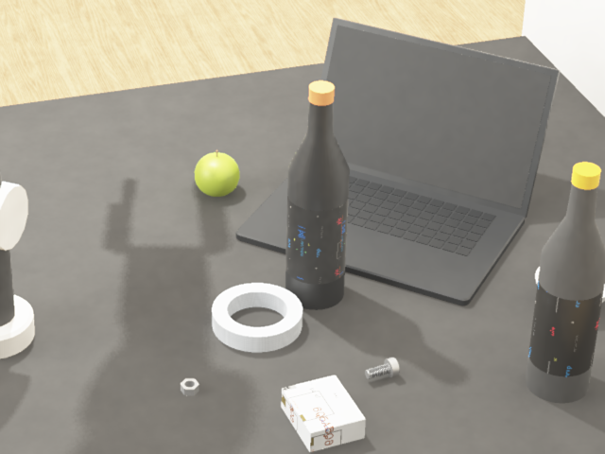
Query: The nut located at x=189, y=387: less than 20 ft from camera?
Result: Yes
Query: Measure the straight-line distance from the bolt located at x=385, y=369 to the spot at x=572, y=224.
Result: Approximately 1.0 ft
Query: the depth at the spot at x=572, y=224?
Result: Approximately 6.0 ft
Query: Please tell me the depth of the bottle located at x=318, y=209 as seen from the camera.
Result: Approximately 6.6 ft
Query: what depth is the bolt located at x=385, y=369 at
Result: Approximately 6.4 ft
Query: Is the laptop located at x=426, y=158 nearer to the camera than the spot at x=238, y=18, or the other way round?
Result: The laptop located at x=426, y=158
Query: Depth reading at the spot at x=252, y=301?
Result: Approximately 6.8 ft
